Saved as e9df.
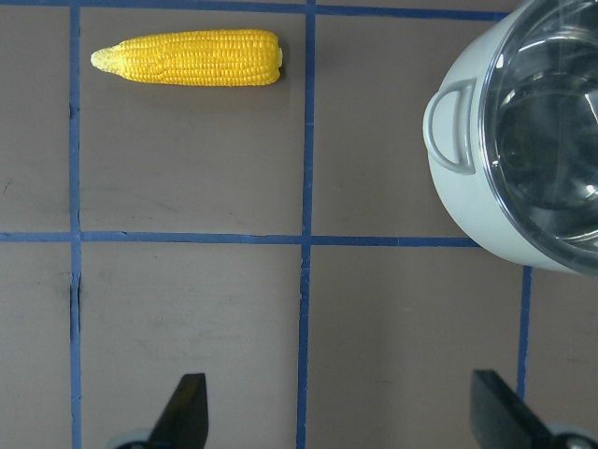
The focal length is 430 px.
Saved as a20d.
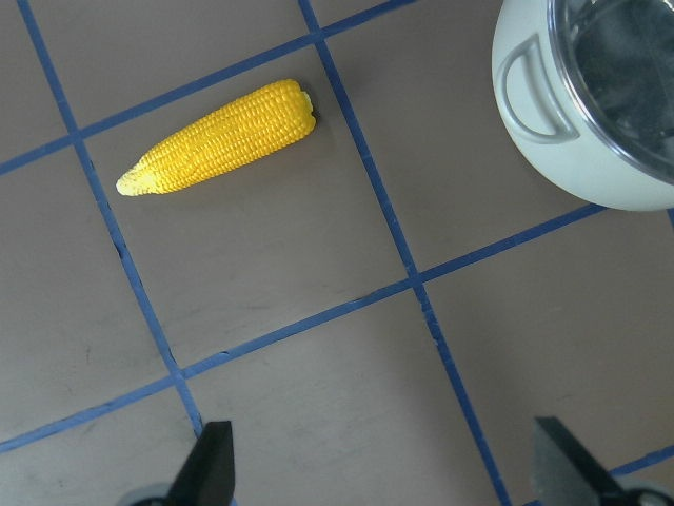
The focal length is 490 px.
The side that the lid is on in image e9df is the right.
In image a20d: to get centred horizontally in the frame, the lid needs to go left.
